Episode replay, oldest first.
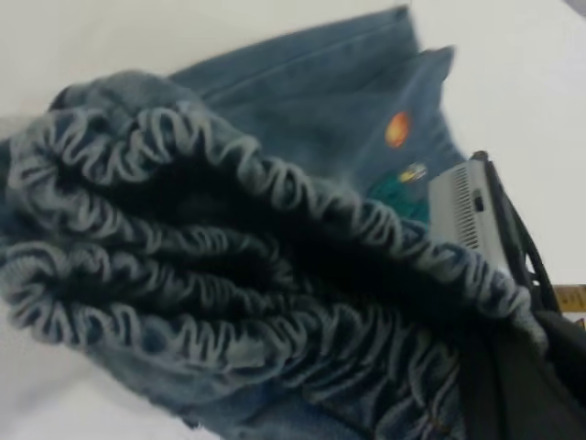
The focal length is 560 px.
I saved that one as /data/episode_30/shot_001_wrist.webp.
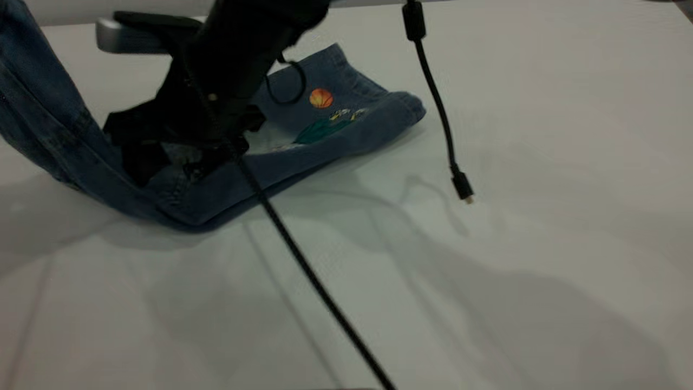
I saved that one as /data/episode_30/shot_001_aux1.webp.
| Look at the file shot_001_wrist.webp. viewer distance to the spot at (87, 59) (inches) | 10.7 |
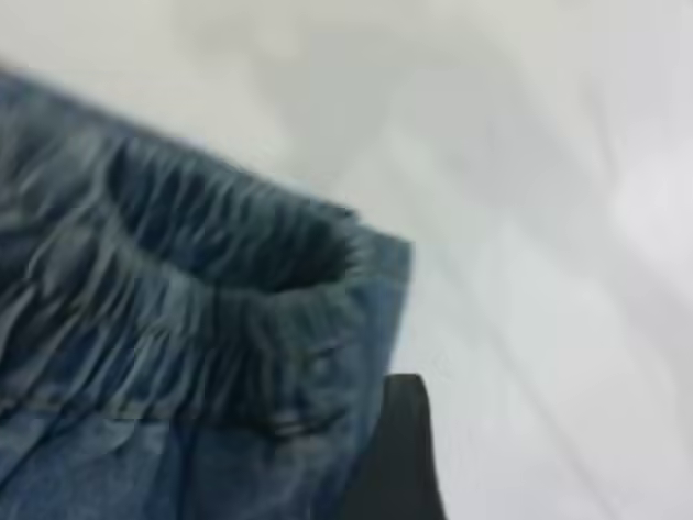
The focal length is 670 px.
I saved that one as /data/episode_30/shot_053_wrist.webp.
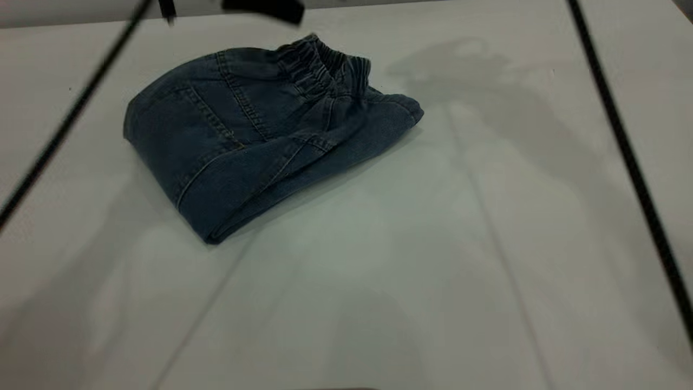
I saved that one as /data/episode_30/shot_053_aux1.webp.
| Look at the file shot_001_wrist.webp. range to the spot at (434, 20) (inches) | 17.2 |
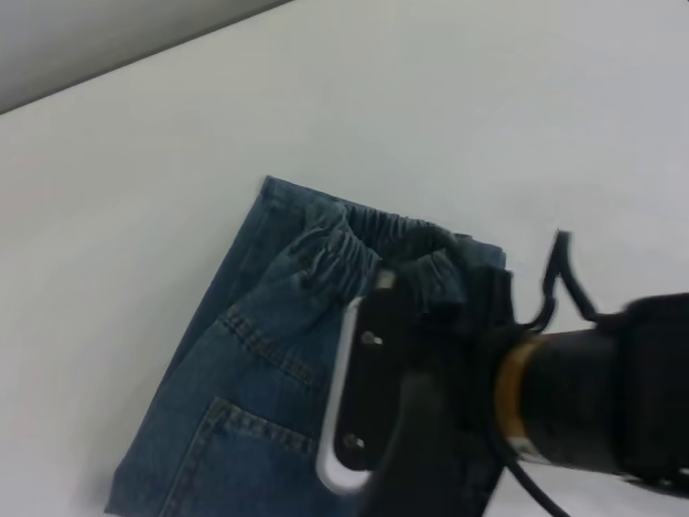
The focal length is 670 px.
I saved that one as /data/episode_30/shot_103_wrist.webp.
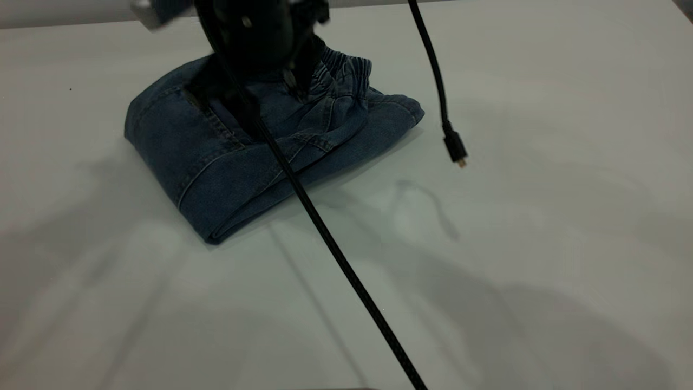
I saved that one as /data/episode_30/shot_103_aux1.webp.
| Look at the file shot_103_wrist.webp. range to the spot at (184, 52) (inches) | 20.2 |
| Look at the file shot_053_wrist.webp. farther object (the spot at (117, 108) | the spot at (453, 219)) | spot at (453, 219) |
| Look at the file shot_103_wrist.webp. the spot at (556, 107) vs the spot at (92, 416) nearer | spot at (92, 416) |
